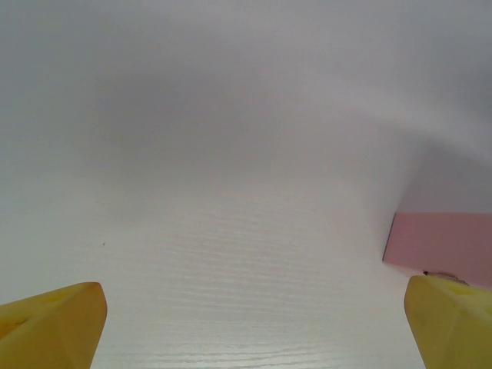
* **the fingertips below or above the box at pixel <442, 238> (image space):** below
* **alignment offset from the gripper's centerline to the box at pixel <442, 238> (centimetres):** 13 to the right, then 4 down
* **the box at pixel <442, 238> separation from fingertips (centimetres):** 16
